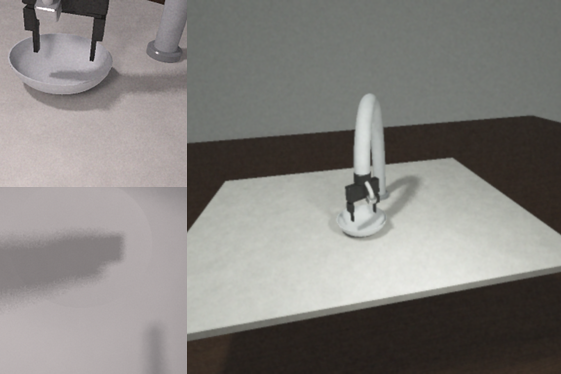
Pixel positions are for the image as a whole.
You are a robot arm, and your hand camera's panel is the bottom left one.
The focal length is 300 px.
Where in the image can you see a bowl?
[83, 233]

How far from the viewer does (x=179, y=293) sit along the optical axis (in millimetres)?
174

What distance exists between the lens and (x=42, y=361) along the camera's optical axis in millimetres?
188

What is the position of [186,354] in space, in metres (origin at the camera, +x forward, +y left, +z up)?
(0.176, -0.053, -0.042)

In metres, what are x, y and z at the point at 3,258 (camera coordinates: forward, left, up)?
(0.165, 0.051, 0.013)

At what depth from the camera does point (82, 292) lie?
0.179 meters

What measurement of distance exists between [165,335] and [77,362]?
5.7 centimetres

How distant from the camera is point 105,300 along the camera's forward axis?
0.183 m

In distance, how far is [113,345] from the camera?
0.191 metres

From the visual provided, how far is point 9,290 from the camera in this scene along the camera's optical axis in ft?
0.576

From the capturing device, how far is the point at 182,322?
177 millimetres

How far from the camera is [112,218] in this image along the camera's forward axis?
0.509 ft
